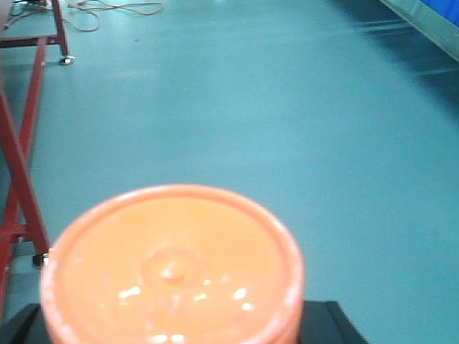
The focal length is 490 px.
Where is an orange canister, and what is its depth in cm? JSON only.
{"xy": [171, 286], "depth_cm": 9.4}
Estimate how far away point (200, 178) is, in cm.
179.1
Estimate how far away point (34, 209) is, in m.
1.341
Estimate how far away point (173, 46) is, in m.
2.551
